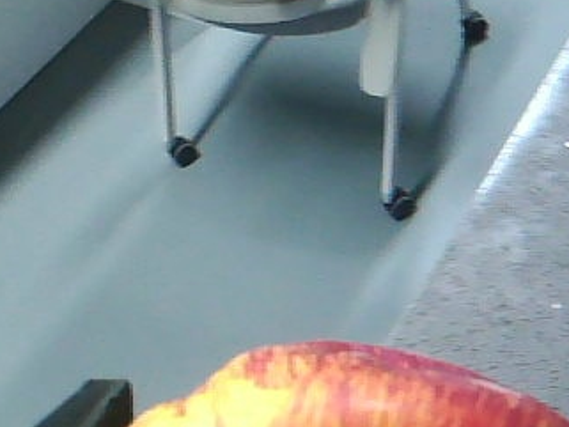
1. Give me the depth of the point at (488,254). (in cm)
53.6 cm
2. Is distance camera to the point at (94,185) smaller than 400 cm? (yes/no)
yes
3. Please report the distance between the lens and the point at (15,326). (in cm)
169.0 cm
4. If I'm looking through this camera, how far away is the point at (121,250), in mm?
1740 mm
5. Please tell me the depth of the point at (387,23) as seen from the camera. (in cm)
131.0 cm
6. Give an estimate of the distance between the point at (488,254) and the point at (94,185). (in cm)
143.9 cm
